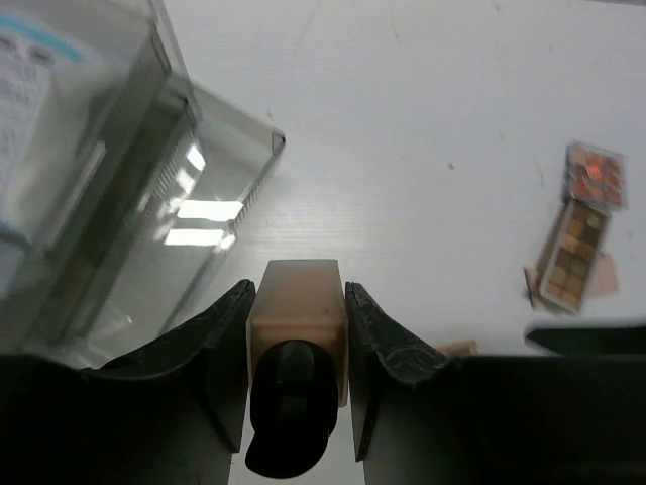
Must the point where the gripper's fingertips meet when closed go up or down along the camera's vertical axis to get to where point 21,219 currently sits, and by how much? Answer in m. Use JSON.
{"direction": "up", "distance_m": 0.033}

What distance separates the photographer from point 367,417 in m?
0.079

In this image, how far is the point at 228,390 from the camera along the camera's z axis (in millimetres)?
98

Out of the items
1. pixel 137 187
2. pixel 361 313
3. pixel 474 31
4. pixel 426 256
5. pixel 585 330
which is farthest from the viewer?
pixel 474 31

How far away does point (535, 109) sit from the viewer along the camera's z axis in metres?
0.460

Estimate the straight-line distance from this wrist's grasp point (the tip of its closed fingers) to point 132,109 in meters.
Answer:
0.203

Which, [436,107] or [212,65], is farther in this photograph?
[436,107]

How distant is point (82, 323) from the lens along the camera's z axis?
376mm

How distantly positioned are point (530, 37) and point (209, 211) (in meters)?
0.426

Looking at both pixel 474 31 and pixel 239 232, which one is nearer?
pixel 239 232

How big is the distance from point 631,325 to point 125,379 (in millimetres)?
226

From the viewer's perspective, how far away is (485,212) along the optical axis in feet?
1.445

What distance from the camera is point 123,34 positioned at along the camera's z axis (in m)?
0.251

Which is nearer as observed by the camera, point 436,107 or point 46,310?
point 46,310

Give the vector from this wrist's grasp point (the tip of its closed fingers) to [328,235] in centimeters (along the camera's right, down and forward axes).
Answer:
(1.9, -2.8, 26.6)

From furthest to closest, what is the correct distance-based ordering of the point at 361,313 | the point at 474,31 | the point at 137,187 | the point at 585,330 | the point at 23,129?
the point at 474,31 → the point at 137,187 → the point at 23,129 → the point at 585,330 → the point at 361,313

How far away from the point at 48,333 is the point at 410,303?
335 mm

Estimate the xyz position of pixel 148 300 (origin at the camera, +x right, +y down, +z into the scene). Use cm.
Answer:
(-16.3, 5.3, 38.6)

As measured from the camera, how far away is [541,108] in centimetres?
46.1

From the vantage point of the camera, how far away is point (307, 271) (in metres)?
0.149

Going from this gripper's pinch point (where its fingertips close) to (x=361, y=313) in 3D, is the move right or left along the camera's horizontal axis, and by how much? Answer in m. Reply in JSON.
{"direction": "right", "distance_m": 0.018}

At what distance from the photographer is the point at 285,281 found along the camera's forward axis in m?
0.138

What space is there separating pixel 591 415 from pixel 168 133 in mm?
428

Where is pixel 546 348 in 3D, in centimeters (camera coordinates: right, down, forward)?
(12.6, 5.5, 21.3)

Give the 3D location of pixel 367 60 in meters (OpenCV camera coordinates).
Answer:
(0.058, -0.206, 0.437)

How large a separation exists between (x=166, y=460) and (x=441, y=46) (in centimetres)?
49.6

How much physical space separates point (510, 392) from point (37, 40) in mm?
312
